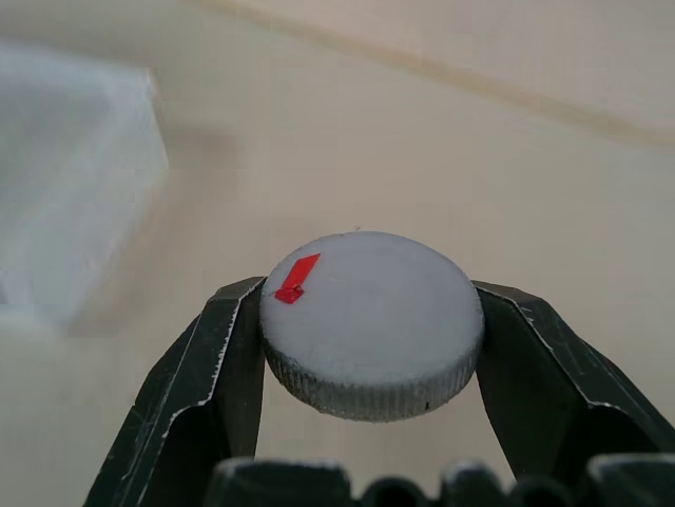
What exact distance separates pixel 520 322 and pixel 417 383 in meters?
0.021

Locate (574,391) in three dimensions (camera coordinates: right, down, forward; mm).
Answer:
(35, 20, 61)

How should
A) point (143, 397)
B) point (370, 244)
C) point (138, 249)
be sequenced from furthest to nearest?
point (138, 249), point (370, 244), point (143, 397)

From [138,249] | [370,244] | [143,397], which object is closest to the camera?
[143,397]

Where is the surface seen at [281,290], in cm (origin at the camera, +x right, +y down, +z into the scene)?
(-1.1, 0.8, 8.9)

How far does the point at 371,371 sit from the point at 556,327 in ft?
0.105

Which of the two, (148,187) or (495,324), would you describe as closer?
(495,324)

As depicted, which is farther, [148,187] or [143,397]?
[148,187]

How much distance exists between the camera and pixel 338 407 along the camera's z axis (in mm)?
74

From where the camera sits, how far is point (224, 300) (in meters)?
0.079

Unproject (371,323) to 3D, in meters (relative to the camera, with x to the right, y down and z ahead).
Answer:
(0.008, 0.014, 0.081)

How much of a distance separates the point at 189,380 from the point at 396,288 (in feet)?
0.147

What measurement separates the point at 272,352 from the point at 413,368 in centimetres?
2.6

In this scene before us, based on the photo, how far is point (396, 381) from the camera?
0.072m

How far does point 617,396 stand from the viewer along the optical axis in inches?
2.37

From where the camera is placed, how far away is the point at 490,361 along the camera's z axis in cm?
8.3

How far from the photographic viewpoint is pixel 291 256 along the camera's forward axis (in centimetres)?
9.9

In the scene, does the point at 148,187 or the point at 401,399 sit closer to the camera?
the point at 401,399

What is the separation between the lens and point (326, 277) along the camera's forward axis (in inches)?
3.60

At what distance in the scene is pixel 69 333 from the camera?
0.147 meters

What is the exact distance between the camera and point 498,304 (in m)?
0.081

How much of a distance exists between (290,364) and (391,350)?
1.9cm
